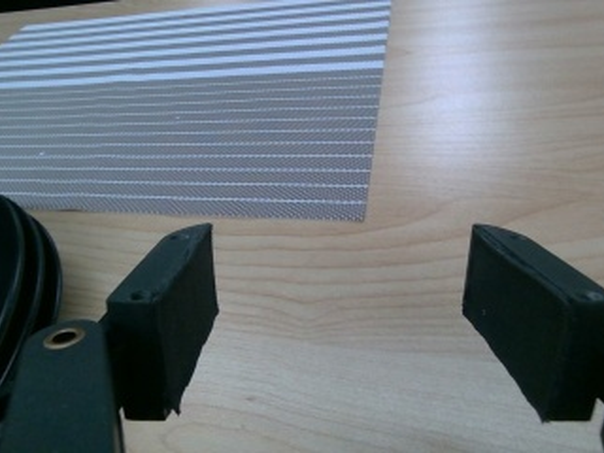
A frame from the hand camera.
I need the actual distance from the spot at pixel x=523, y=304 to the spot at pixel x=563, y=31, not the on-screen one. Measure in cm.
31
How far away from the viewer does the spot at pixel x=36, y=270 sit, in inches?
7
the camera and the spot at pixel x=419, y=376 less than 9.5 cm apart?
No
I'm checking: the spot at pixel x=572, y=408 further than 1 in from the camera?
Yes
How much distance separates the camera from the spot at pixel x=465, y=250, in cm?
19
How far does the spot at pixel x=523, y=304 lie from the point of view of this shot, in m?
0.08
